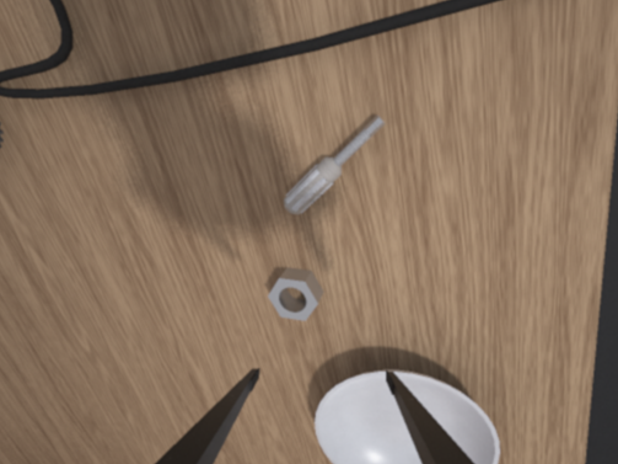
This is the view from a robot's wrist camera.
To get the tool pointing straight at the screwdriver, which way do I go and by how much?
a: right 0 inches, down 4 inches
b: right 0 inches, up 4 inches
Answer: b
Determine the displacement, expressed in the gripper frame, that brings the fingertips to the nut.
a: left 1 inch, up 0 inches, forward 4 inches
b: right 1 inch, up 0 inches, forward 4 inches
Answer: a
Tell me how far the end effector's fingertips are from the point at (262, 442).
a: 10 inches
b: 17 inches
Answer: a
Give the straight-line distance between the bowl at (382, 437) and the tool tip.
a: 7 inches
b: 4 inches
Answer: a
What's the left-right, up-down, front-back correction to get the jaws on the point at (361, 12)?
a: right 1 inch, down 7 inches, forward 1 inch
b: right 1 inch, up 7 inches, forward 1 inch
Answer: b
